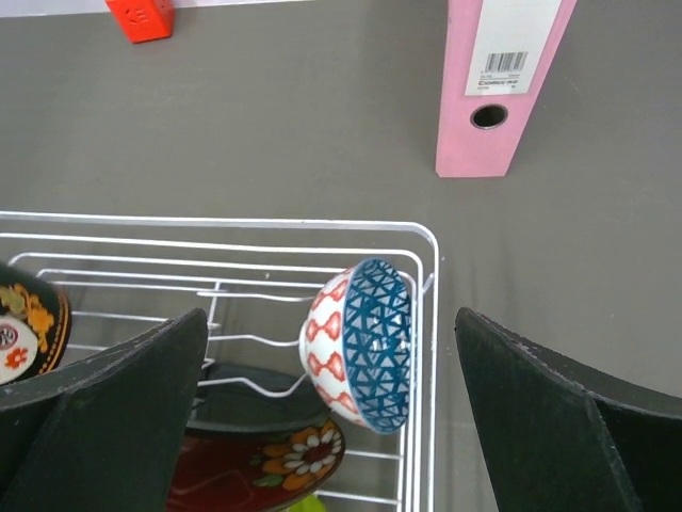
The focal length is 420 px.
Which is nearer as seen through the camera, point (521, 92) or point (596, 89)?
point (521, 92)

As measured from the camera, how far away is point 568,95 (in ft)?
1.477

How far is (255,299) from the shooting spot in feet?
1.304

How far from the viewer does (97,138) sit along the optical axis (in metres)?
0.507

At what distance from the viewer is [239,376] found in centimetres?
36.0

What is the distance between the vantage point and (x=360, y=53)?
511 millimetres

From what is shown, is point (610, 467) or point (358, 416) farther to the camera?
point (358, 416)

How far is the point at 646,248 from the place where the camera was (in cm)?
37.3

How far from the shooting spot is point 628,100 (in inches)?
17.27

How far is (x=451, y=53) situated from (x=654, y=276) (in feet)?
0.861

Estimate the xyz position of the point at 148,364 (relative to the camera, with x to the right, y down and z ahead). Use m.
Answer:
(-0.047, 0.026, 0.102)

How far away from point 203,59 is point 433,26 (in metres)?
0.298

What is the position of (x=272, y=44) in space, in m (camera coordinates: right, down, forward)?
(-0.089, -0.279, 0.537)

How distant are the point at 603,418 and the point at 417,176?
15.05 inches

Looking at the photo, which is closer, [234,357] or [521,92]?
[521,92]

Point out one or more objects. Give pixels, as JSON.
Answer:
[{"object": "blue-white patterned bowl", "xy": [362, 341]}]

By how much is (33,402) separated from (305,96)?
0.478 meters

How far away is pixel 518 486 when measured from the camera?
9.9 centimetres
